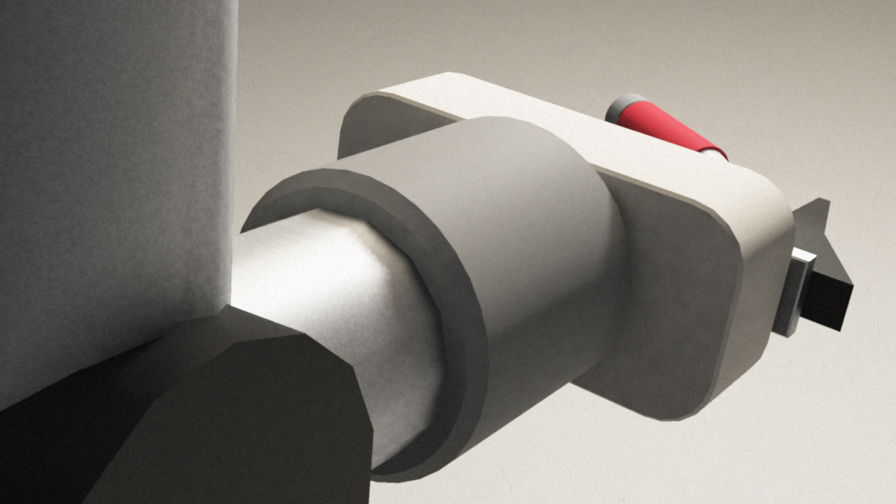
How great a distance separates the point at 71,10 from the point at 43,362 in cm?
4.6

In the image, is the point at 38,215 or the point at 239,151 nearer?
the point at 38,215

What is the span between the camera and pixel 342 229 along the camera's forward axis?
0.792ft

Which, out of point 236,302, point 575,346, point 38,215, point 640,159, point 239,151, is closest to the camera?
point 38,215

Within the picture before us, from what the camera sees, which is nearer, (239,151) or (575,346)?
(575,346)

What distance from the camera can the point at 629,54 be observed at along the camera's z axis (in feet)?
4.58

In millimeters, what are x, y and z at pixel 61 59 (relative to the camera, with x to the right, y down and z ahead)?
(-46, -23, 156)

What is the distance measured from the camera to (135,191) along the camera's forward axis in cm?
16.6

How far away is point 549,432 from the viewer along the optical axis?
0.84 meters

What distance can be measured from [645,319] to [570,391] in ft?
1.96

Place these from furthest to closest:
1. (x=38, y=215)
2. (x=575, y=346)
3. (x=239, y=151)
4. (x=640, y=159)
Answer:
(x=239, y=151) > (x=640, y=159) > (x=575, y=346) > (x=38, y=215)

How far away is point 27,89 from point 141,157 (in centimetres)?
1.7

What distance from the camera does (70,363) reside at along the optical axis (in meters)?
0.17

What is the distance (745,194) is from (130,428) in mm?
170

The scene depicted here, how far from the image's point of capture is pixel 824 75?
132.7cm

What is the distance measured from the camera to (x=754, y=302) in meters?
0.29

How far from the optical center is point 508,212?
0.26 m

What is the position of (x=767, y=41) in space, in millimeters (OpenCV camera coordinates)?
(348, -229, 1413)

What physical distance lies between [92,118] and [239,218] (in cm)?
96.6

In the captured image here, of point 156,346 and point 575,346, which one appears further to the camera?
point 575,346

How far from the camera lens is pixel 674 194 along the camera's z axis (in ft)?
0.92

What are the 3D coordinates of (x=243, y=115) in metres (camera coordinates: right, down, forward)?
(-0.206, -0.137, 1.303)
